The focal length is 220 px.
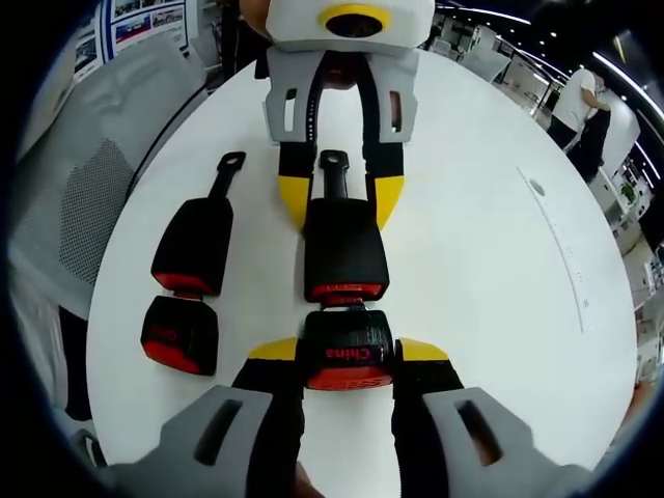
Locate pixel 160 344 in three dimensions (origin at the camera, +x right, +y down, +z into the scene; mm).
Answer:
(-102, 56, 86)

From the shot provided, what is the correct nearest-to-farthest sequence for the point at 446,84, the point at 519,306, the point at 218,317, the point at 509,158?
the point at 218,317 → the point at 519,306 → the point at 509,158 → the point at 446,84

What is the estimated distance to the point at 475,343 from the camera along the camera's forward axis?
0.138 m

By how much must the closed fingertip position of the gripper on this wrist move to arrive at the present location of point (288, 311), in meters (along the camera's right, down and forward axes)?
(-0.036, -0.019, 0.014)

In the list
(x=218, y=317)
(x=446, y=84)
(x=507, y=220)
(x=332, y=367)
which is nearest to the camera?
(x=332, y=367)

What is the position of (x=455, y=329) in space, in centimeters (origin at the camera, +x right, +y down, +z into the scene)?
(9.1, 6.2, 14.3)

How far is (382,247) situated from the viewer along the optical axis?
0.142 metres

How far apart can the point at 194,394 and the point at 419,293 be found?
180 mm

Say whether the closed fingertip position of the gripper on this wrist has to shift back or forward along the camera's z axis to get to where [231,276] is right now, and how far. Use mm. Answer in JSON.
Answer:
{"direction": "forward", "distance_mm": 22}

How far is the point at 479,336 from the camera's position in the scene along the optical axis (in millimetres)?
141

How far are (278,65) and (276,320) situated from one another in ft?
0.525

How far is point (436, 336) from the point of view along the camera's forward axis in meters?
0.140

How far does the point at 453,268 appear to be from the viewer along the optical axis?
0.563 ft

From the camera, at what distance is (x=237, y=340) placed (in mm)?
125

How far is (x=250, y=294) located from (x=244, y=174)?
125 mm

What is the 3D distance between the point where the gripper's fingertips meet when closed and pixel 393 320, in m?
0.042

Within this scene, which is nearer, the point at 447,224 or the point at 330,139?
the point at 447,224

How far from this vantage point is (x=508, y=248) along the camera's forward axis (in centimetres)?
19.3

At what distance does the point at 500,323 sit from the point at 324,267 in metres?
0.164

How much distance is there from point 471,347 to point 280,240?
174mm

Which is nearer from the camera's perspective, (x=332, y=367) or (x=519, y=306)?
(x=332, y=367)

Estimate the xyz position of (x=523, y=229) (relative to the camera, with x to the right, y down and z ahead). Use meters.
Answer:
(0.246, -0.024, 0.214)

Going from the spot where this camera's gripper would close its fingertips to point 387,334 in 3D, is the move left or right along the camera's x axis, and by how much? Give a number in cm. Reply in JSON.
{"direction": "right", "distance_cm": 2.5}

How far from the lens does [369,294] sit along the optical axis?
13.4 cm

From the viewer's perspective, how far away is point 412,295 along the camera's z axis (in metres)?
0.156

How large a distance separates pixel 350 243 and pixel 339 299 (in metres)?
0.035

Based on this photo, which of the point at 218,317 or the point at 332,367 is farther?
the point at 218,317
